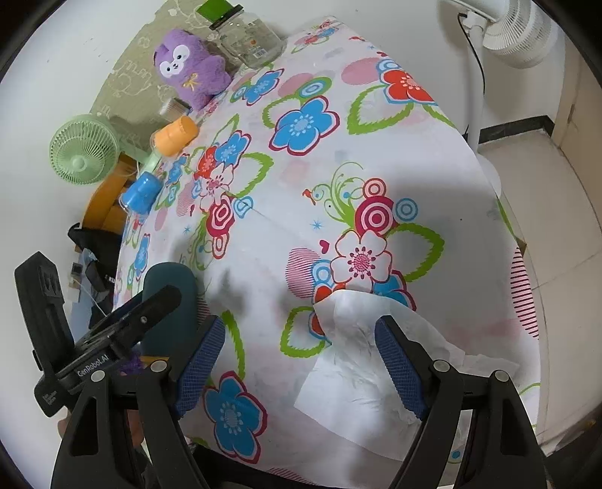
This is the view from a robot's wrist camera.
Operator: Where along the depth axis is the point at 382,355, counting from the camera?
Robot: 10.1 centimeters
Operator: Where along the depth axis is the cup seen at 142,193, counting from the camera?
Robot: 36.9 centimeters
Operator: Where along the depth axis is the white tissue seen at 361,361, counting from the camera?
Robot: 12.4 centimeters
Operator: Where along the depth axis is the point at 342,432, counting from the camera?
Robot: 11.7 centimeters
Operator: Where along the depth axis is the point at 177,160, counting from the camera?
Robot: 39.7 centimeters
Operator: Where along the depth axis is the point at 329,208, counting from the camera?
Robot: 16.9 centimeters
